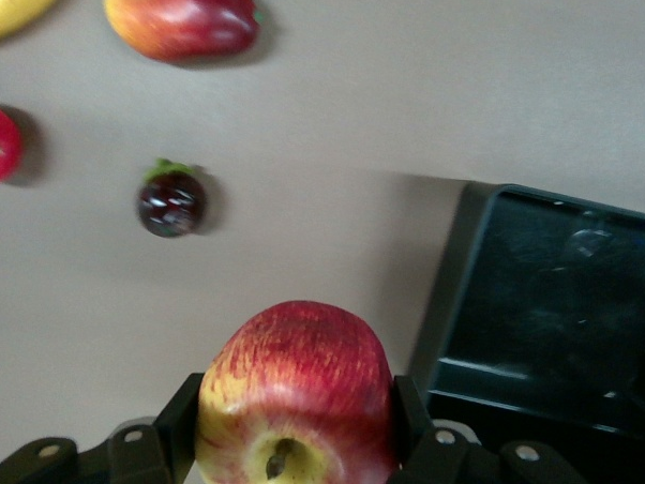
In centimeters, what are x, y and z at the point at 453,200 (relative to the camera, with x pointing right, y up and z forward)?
(12.1, 3.8, 38.1)

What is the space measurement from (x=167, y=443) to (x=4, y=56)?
42.3cm

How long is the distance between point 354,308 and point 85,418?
346 mm

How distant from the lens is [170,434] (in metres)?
0.12

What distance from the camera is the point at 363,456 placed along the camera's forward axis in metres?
0.12

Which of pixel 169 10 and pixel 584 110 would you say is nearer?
pixel 169 10

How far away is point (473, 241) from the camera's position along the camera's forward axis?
300 millimetres

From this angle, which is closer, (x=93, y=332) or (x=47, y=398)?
(x=93, y=332)

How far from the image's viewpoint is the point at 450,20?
342 mm

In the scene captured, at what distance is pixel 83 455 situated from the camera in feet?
0.36

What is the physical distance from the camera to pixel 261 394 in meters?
0.12

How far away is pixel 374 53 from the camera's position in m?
0.35

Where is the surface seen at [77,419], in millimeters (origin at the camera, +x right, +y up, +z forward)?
(-288, -209, 484)

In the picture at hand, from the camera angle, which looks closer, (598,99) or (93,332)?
(598,99)

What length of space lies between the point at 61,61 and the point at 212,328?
28.7 centimetres

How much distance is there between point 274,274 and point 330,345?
284mm

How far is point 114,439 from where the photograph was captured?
0.361ft

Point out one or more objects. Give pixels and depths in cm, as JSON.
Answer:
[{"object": "apple", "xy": [296, 403], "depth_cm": 12.1}, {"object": "small dark fruit", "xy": [171, 201], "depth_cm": 35.2}]
